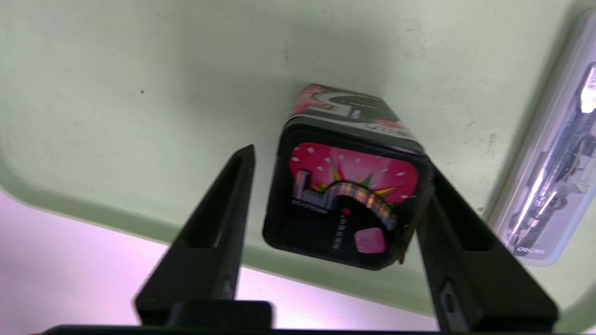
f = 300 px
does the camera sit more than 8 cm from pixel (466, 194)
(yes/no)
Yes.

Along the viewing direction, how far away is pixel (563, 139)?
Depth: 13.8 cm.

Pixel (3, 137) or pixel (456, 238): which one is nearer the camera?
Pretty sure it's pixel (456, 238).

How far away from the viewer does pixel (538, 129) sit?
Around 14.0 cm.

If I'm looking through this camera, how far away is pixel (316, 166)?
Around 8.1 cm.

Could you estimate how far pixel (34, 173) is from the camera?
18.6 cm from the camera.

